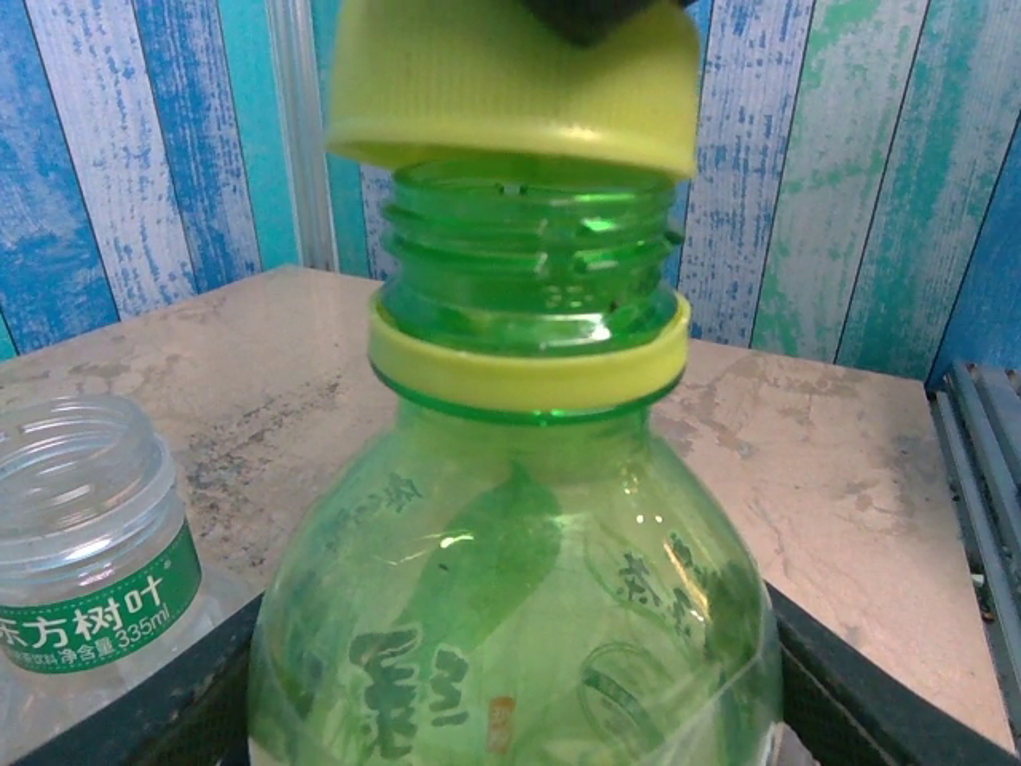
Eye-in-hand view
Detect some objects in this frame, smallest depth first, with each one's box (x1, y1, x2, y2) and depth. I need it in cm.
- green plastic bottle: [249, 156, 780, 766], 5.9 cm
- clear plastic bottle: [0, 396, 249, 763], 12.1 cm

